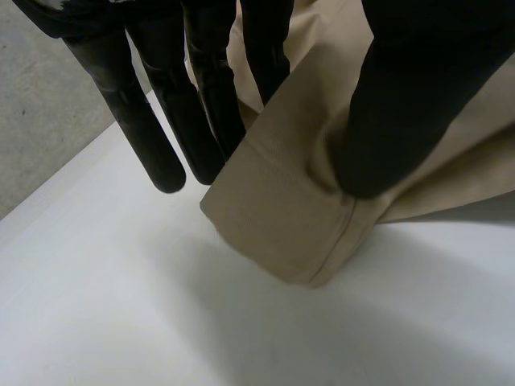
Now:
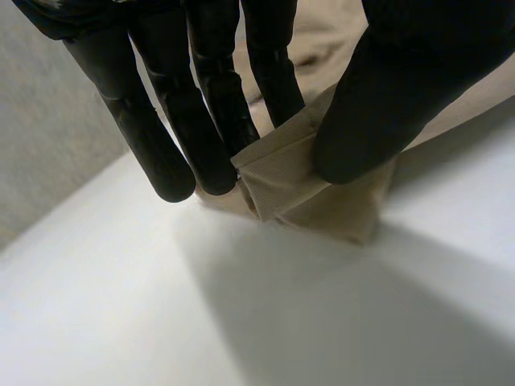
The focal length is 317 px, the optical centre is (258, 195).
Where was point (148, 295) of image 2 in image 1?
[129, 300]
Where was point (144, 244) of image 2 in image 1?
[111, 252]
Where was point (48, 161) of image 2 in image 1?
out of view
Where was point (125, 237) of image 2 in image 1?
[86, 249]
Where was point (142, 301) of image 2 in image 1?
[123, 307]
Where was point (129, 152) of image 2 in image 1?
[66, 165]
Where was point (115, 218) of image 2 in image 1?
[68, 232]
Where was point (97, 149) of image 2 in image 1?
[28, 165]
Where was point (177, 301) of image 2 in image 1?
[165, 298]
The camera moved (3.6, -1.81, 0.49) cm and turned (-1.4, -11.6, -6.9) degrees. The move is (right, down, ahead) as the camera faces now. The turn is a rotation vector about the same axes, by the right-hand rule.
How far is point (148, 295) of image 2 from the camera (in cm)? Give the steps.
Same point in image 1: (129, 300)
Lens distortion: small
Without the rotation = (129, 300) rotated by (1.4, 11.6, 6.9) degrees = (189, 274)
Disparity in x = 189 - 148 = 41 px
Pixels from centre = 189 - 258 = -69 px
Depth = (focal length · move right - pixels from centre · move ahead) / disparity = (317 · 3.6 - (-69) · 0.49) / 41 = (1141.2 - (-33.81)) / 41 = 1175.01 / 41 = 28.7 cm
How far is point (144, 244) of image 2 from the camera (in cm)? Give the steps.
Same point in image 1: (111, 252)
Lens distortion: small
Without the rotation = (111, 252) rotated by (1.4, 11.6, 6.9) degrees = (179, 227)
Disparity in x = 179 - 144 = 35 px
Pixels from centre = 179 - 258 = -79 px
Depth = (focal length · move right - pixels from centre · move ahead) / disparity = (317 · 3.6 - (-79) · 0.49) / 35 = (1141.2 - (-38.71)) / 35 = 1179.91 / 35 = 33.7 cm
